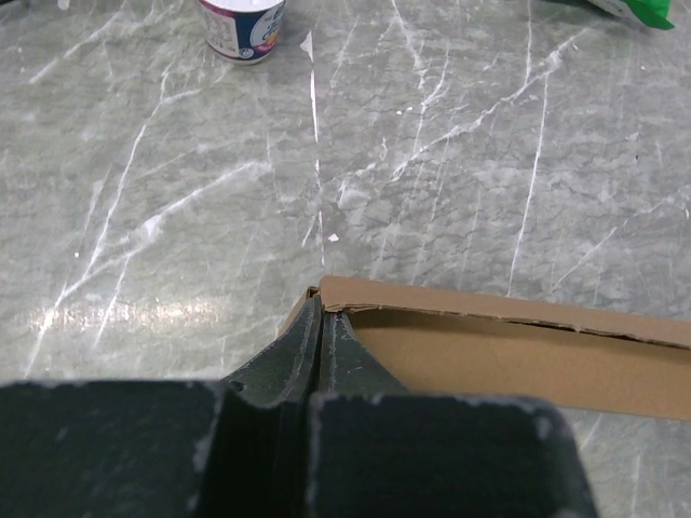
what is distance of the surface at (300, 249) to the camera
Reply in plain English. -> Measured from the camera, the surface at (300, 249) is 0.294 m away.
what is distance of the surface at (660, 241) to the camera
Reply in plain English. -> Measured from the camera, the surface at (660, 241) is 0.365 m away.
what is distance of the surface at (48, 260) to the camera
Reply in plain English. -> Measured from the camera, the surface at (48, 260) is 0.258 m away.
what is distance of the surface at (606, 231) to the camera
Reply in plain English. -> Measured from the camera, the surface at (606, 231) is 0.355 m away.
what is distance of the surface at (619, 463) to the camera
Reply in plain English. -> Measured from the camera, the surface at (619, 463) is 0.305 m away.
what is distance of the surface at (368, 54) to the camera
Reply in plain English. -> Measured from the camera, the surface at (368, 54) is 0.348 m away.
